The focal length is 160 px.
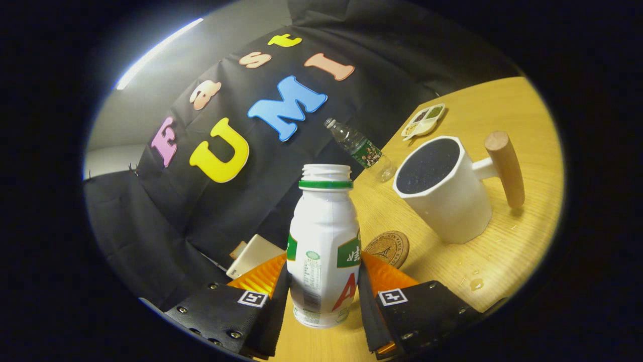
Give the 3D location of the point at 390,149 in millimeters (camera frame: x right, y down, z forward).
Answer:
(233, -158, 555)

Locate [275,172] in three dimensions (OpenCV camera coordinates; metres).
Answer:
(-0.242, -0.080, 0.753)

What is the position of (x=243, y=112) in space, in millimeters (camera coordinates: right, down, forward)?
(-446, -457, 716)

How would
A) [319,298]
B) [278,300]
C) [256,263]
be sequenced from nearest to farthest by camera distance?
[278,300], [319,298], [256,263]

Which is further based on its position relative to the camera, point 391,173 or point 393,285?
point 391,173

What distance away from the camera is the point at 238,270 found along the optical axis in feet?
1.06

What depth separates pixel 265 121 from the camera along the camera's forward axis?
733 millimetres

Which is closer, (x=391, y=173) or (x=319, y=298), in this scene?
(x=319, y=298)

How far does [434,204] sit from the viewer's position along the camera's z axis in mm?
91

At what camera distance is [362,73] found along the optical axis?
2.375 ft

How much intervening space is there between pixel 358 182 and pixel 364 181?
0.125 ft

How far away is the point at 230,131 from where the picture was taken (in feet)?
2.35

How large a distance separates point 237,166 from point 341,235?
2.602ft

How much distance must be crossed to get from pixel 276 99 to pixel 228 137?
0.34 m

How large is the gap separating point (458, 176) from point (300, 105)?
85.0cm

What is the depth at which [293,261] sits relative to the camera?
101 millimetres

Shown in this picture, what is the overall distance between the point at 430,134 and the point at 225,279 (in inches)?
43.93

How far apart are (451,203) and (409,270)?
9.6 cm

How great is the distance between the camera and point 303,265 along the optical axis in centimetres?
9.6

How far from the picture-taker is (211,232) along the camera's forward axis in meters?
0.71

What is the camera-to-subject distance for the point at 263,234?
75.6 cm

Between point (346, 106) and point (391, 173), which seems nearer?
point (391, 173)

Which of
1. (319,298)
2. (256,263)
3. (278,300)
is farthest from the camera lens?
(256,263)
